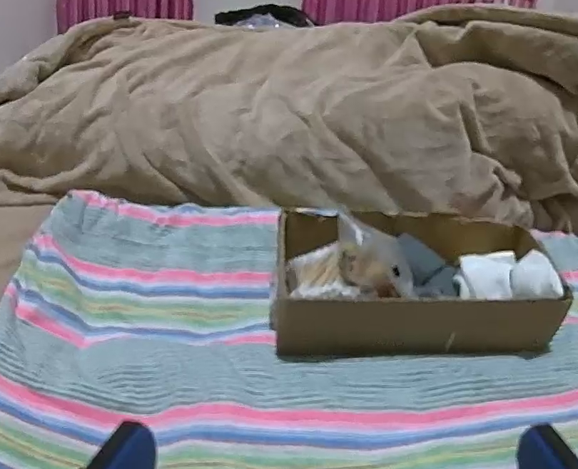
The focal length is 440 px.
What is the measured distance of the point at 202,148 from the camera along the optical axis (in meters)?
0.55

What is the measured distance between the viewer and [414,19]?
687 mm

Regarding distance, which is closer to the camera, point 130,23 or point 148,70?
point 148,70

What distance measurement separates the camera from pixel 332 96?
0.56 m

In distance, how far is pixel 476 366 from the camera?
32.9cm

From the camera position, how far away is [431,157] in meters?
0.51

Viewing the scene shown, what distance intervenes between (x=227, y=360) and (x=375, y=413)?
0.397ft

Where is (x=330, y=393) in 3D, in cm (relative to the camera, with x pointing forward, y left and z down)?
(30.3, -3.0, 11.6)

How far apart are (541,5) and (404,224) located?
10.015 feet

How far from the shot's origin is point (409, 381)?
1.037 ft

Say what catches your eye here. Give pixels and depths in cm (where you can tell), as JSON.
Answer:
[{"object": "rumpled tan duvet", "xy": [322, 109], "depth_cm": 55.2}, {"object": "brown cardboard box", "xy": [419, 331], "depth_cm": 33.2}, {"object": "clear plastic packet", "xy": [362, 266]}, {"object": "grey-blue cloth", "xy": [426, 273], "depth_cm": 38.2}]

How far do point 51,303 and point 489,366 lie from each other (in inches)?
15.63

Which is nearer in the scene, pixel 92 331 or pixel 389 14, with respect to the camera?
pixel 92 331

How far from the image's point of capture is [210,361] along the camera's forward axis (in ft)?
1.07

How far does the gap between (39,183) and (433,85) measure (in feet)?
1.89

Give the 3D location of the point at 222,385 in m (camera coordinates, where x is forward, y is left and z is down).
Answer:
(0.301, 0.049, 0.107)

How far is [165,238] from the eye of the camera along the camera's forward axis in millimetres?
466

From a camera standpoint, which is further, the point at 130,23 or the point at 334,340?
the point at 130,23
